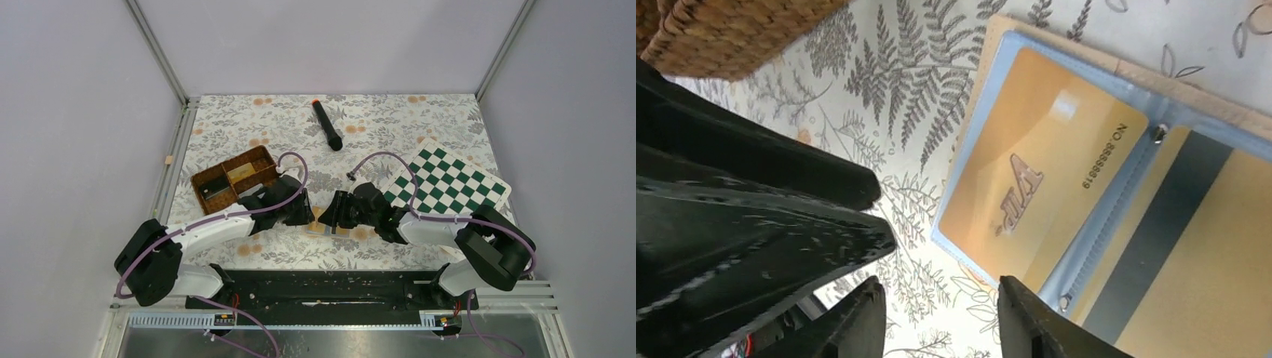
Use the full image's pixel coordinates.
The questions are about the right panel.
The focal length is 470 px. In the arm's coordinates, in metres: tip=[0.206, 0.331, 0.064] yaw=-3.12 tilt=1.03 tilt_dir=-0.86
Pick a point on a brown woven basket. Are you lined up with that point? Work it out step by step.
Brown woven basket: at (751, 9)
Spot straight below the gripper: (1037, 261)
Error right in the image ~ -0.160 m
Error up in the image ~ 0.121 m
Image right, in the arm's axes = (cos(yaw), sin(yaw)) = (cos(-3.12), sin(-3.12)) = (-1.000, -0.022)
Image up, in the arm's axes = (-sin(yaw), cos(yaw)) = (0.022, -1.000)
Move = error right * image right + error up * image up = -0.160 * (-1.000, -0.022) + 0.121 * (0.022, -1.000) = (0.163, -0.117) m
Target = tip + move = (0.206, 0.331) + (0.163, -0.117) = (0.369, 0.214) m
Length of the move = sqrt(0.163**2 + (-0.117)**2) = 0.201 m
Lined up (within 0.02 m)? 0.201 >= 0.02, so no
